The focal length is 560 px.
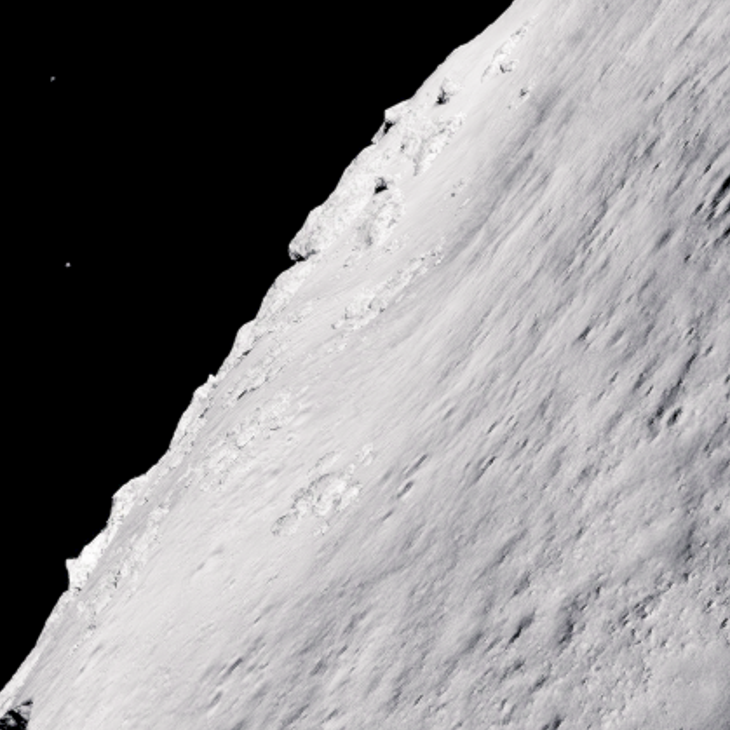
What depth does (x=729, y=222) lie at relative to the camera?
525 inches

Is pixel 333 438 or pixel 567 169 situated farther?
pixel 567 169

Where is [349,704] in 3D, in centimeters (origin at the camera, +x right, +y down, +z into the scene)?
(-39, 743, 1218)

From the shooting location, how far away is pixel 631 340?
13.5 metres

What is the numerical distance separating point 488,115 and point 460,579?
64.0 meters

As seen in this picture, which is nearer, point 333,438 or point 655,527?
point 655,527

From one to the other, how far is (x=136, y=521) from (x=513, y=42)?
242 ft

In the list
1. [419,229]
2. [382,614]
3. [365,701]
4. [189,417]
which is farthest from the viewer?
[189,417]

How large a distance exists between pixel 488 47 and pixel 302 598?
8525cm

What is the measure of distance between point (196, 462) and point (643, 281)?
3083cm

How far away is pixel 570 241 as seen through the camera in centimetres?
2137

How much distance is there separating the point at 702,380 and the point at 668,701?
5711mm

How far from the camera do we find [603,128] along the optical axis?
2795 cm

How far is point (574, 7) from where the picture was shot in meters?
67.2

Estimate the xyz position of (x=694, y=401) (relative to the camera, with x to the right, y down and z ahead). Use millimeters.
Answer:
(5716, 641, 10393)

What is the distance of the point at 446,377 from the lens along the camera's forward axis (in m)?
22.5

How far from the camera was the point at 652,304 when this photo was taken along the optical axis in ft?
45.3

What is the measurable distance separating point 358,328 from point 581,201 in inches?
665

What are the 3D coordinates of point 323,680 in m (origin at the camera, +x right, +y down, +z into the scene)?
(-1.09, 7.81, 13.74)

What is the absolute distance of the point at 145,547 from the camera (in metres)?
31.8

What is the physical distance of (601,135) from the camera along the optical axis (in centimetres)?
2738

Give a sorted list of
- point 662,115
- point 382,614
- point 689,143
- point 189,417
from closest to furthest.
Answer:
point 382,614 → point 689,143 → point 662,115 → point 189,417

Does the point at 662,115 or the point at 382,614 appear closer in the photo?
the point at 382,614
